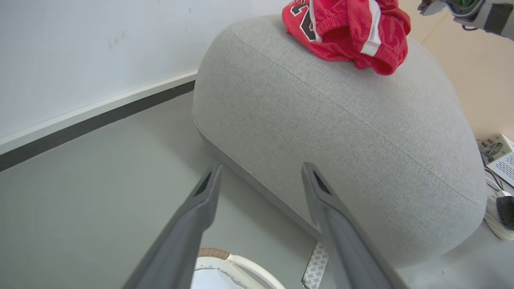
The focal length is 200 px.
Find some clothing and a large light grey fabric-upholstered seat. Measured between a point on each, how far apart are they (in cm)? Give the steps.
Clothing: at (350, 30), depth ≈ 27.7 cm
Large light grey fabric-upholstered seat: at (291, 108), depth ≈ 30.8 cm
Gap across the image ≈ 13.4 cm
Depth gap = 30.8 − 27.7 = 3.1 cm
Straight-line distance = √(gap across the image² + depth gap²) = √(13.4² + 3.1²) = 13.8 cm
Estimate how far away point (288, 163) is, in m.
0.347
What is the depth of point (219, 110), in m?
0.379
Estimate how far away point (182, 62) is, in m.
0.597
